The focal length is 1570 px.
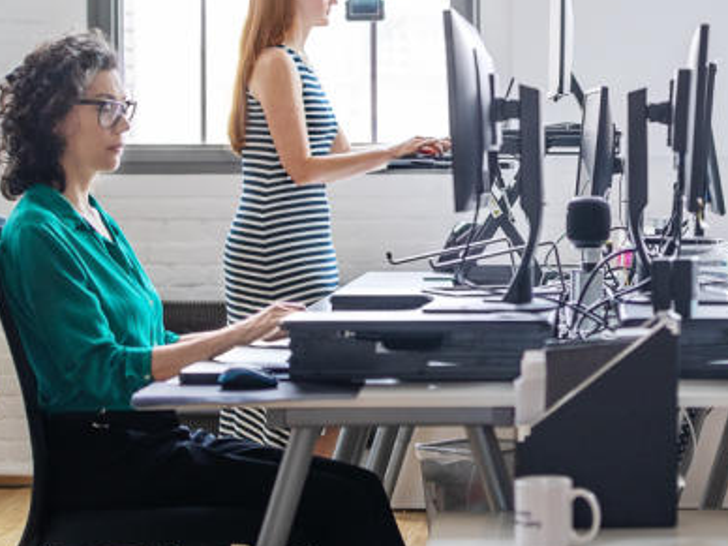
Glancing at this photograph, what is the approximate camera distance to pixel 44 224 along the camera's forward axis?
2555 millimetres

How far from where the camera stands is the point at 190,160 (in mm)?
5407

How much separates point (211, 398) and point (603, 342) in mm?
524

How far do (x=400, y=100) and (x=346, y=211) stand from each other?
1.48 feet

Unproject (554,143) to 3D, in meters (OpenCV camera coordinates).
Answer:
(0.38, -0.26, 3.14)

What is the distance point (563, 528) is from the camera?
1931mm

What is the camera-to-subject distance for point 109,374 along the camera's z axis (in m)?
2.48

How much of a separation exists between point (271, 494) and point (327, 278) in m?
1.11

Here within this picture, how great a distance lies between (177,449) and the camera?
2537 millimetres

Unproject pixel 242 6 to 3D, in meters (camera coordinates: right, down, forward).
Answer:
(-0.40, -0.92, 5.51)

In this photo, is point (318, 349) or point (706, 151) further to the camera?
point (706, 151)

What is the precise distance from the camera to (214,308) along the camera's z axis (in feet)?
17.4

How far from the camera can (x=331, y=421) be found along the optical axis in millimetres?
2133

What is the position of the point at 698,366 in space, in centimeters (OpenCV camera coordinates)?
(48, 14, 222)

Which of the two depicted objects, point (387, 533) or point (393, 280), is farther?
point (393, 280)

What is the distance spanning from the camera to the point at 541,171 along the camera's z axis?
240cm

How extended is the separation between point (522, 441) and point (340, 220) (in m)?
3.30

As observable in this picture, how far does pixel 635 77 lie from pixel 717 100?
0.28m

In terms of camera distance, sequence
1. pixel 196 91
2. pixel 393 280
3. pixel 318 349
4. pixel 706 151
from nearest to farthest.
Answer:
pixel 318 349
pixel 706 151
pixel 393 280
pixel 196 91

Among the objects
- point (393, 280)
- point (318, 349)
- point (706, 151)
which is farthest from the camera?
point (393, 280)

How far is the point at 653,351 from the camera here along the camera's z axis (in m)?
2.00

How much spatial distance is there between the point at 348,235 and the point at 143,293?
2527mm

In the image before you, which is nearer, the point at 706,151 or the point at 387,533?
the point at 387,533
